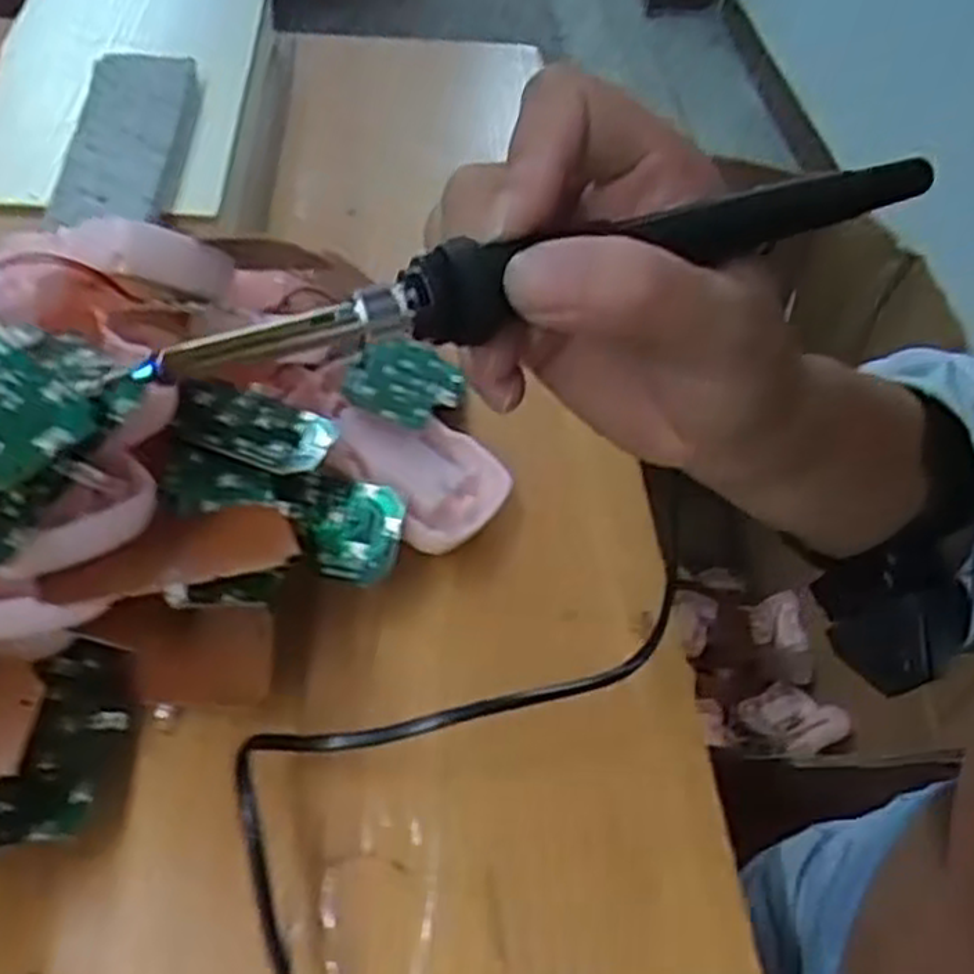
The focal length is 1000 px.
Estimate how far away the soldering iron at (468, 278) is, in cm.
22.9
